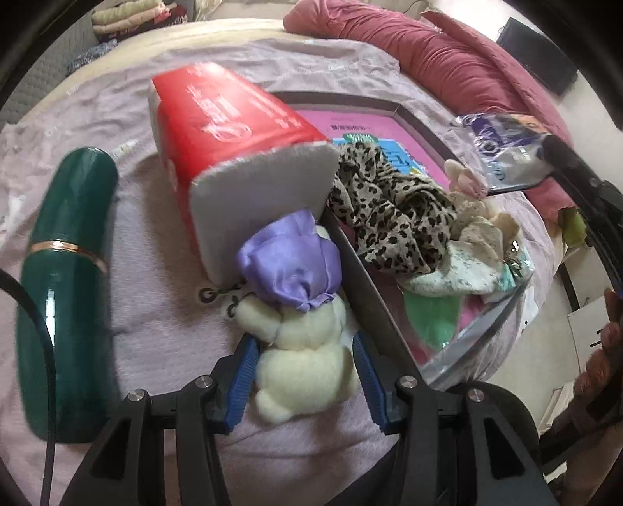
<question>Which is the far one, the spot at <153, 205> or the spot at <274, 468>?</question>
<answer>spot at <153, 205></answer>
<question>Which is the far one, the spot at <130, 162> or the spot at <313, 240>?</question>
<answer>spot at <130, 162></answer>
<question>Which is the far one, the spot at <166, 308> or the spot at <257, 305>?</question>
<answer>spot at <166, 308></answer>
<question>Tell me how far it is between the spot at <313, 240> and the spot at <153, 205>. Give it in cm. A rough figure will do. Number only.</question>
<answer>13</answer>
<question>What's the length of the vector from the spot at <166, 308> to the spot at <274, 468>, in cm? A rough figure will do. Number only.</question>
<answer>12</answer>
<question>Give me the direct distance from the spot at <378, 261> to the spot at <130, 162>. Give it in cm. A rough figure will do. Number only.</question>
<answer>24</answer>
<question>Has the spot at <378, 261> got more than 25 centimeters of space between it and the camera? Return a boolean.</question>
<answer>false</answer>
